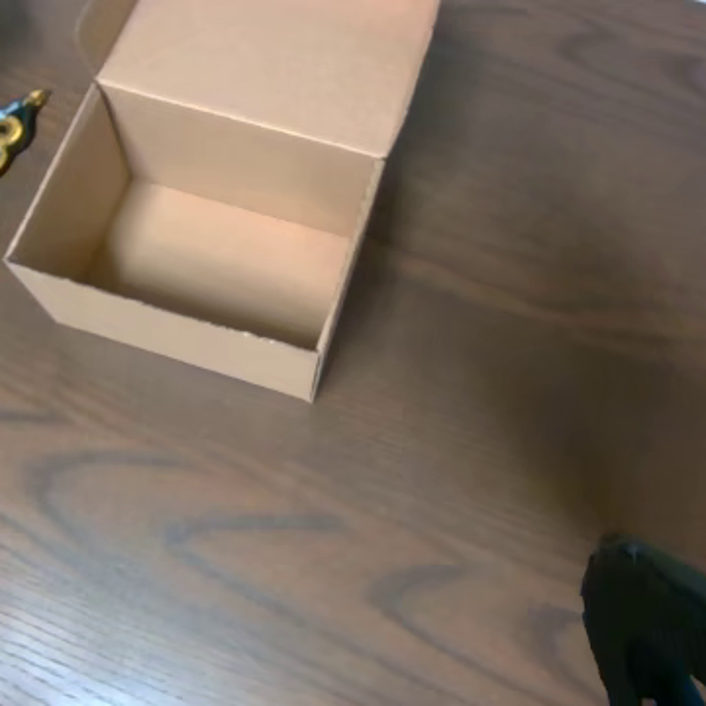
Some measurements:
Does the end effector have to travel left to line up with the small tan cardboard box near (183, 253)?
Yes
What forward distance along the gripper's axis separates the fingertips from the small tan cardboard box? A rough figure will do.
Approx. 39 cm
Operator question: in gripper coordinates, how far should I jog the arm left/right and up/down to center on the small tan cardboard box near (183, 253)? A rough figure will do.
7 cm left / 6 cm down
